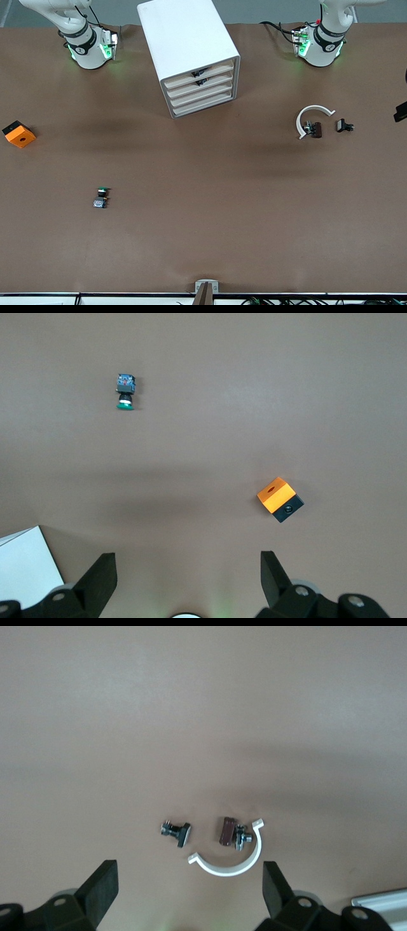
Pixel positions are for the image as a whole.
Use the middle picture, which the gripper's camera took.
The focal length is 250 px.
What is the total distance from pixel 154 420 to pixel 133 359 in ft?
0.50

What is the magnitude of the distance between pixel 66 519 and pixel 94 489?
115 mm

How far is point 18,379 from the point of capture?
0.60 metres

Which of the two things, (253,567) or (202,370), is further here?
(253,567)

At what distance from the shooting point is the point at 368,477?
614 millimetres

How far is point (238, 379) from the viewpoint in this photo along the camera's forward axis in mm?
587

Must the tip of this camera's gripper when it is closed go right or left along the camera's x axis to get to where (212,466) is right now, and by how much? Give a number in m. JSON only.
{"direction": "right", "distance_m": 0.029}

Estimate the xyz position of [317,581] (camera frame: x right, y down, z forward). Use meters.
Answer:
(0.307, 0.314, 0.666)

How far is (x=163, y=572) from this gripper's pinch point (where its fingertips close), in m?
0.57

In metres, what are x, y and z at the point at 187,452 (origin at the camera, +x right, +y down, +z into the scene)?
(-0.044, -0.035, 0.619)

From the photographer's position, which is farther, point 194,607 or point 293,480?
point 194,607

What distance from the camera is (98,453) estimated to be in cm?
62.6

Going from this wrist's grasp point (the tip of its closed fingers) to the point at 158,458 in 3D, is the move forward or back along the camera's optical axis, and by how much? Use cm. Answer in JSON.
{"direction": "forward", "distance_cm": 46.0}

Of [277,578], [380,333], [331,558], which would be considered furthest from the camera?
[331,558]

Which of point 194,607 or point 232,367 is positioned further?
point 194,607

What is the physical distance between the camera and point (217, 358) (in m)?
0.58

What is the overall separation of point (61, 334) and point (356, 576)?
975 mm

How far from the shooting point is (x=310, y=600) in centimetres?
9.8

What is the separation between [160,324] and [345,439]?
1.711 feet

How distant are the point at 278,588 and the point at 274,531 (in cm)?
56.3

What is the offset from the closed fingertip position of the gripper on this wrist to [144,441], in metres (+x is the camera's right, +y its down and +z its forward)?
(-0.141, -0.122, 0.454)

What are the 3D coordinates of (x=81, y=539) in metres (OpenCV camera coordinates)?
(-0.336, 0.199, 0.666)

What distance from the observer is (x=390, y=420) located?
1.936 feet

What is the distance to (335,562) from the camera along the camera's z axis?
0.65 metres

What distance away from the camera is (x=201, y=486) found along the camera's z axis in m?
0.63

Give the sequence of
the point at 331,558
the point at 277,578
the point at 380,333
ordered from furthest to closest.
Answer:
the point at 331,558
the point at 380,333
the point at 277,578

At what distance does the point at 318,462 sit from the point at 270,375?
243 mm
